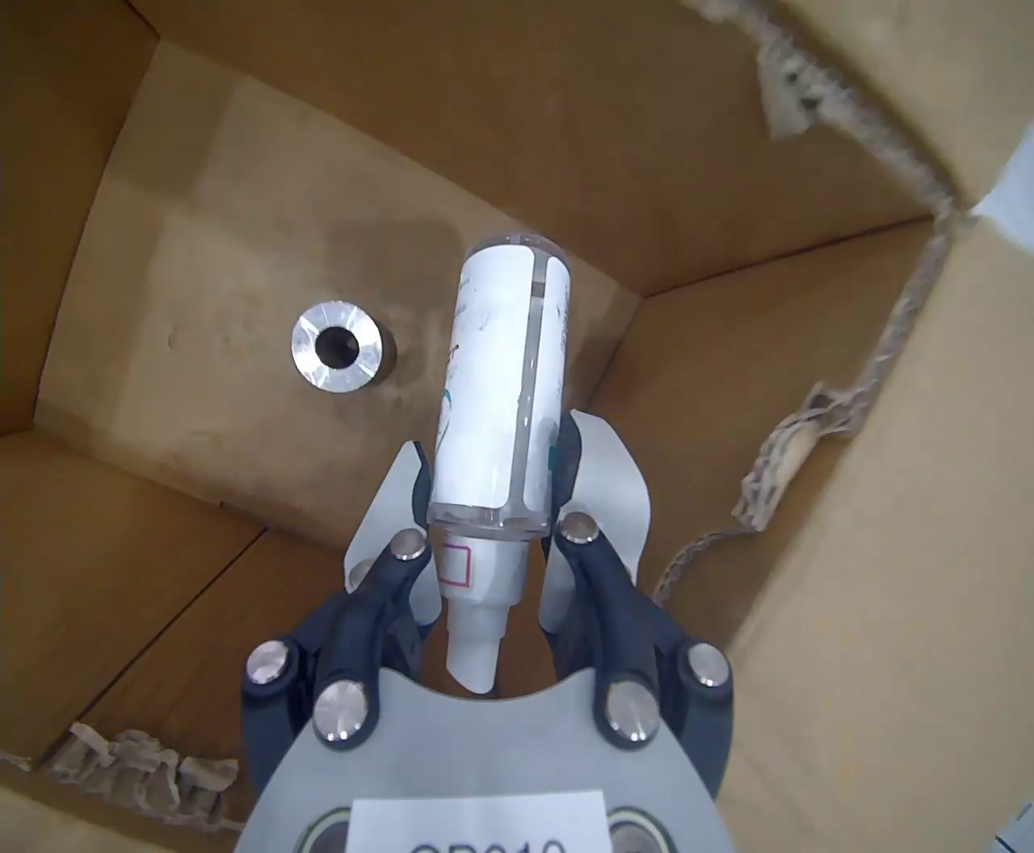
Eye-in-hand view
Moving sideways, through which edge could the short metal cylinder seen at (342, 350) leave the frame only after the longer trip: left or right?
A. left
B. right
B
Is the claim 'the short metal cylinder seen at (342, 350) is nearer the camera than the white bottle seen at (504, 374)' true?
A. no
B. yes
A
